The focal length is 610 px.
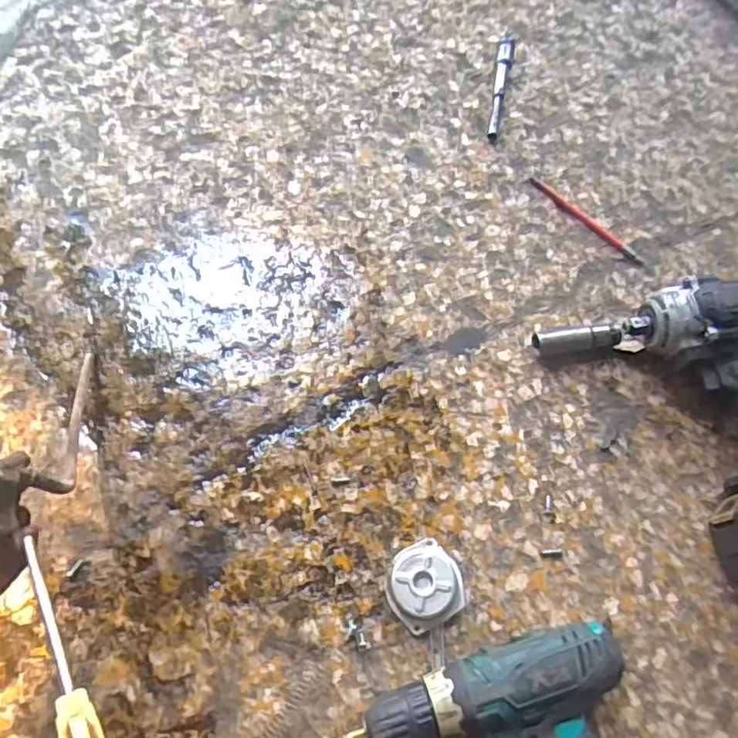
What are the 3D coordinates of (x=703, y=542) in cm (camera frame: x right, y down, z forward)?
(27.9, 14.5, 50.7)

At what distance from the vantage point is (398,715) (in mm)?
421

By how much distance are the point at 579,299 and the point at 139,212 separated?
0.455 m

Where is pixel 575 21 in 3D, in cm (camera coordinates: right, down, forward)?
(24.7, -41.5, 72.5)

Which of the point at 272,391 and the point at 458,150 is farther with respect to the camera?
the point at 458,150

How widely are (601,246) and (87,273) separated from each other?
0.514m

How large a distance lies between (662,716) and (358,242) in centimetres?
48.1

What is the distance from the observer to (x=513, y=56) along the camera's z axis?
0.698 m

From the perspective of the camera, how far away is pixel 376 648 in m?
0.480

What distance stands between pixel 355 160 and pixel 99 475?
404mm

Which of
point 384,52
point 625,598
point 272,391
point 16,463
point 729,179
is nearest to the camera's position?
point 16,463

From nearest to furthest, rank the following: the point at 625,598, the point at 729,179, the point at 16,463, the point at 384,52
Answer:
the point at 16,463 → the point at 625,598 → the point at 729,179 → the point at 384,52

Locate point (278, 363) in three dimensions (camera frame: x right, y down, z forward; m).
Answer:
(-0.085, -0.005, 0.572)

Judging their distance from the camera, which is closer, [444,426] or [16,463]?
[16,463]

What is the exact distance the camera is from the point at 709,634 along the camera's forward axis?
482 millimetres

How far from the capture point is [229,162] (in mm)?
653

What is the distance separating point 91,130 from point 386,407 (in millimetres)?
450

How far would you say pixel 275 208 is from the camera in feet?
2.077

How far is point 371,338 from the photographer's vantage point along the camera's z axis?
1.893ft

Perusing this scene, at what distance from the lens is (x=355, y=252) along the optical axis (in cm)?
61.1

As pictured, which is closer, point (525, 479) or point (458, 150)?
point (525, 479)

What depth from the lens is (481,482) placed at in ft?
1.735

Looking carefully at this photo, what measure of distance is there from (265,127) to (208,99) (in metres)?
0.078
